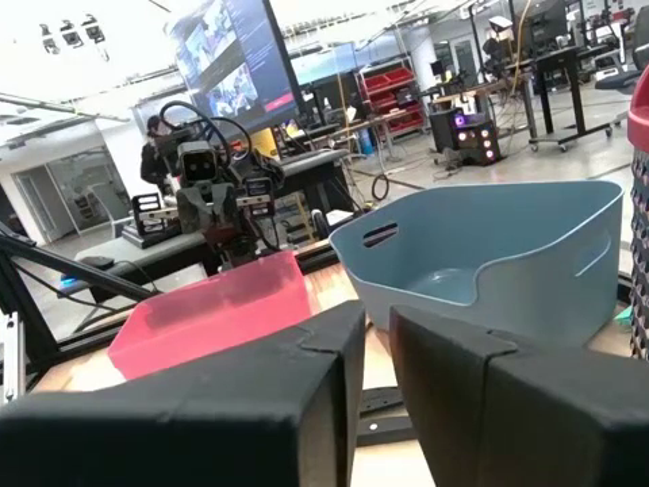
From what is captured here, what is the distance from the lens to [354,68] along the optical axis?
494.4 centimetres

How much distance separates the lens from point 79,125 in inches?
186.92

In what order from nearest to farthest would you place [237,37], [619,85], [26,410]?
1. [26,410]
2. [237,37]
3. [619,85]

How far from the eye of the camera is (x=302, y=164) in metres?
1.18

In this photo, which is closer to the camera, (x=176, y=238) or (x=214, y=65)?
(x=176, y=238)

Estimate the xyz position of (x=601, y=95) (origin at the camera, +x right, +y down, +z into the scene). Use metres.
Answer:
(3.310, -1.774, 5.087)

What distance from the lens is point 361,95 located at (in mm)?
4984

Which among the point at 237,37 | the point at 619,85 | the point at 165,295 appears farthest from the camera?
the point at 619,85

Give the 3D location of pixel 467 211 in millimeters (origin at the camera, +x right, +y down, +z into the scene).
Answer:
(180, -40, 545)

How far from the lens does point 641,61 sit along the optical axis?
429.0cm

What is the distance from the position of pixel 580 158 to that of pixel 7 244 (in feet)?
14.99

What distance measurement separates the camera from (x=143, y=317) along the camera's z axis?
2.223 ft

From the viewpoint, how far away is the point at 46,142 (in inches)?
184.55

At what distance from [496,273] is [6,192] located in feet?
18.16

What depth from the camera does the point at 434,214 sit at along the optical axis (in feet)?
1.90

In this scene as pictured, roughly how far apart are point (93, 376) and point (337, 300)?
37.4 cm

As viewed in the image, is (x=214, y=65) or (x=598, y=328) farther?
(x=214, y=65)

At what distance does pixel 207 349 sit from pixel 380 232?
267 millimetres

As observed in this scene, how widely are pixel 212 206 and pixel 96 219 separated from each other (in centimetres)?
503.2

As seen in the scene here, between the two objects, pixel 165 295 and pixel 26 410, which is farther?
pixel 165 295

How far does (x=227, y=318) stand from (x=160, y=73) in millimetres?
4943

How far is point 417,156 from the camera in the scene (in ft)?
18.02

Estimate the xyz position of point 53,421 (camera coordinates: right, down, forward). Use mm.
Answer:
(-24, 16, 40)
